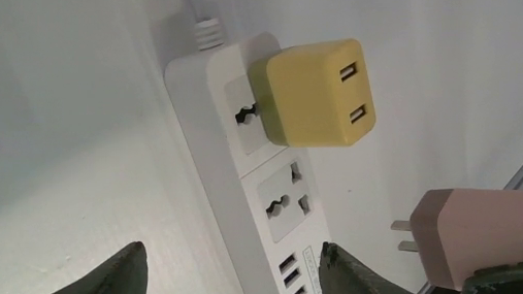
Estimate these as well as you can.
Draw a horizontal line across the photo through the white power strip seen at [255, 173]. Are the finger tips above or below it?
below
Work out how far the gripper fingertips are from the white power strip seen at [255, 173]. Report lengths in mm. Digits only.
68
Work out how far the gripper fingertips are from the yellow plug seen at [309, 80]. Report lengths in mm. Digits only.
78
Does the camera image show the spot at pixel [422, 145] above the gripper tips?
yes
